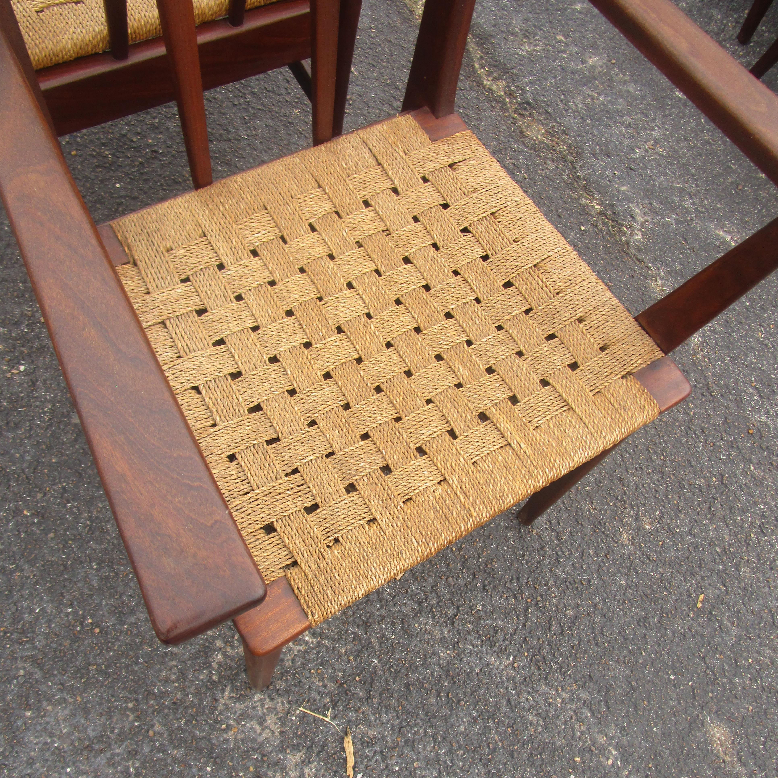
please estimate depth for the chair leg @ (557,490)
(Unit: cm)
126
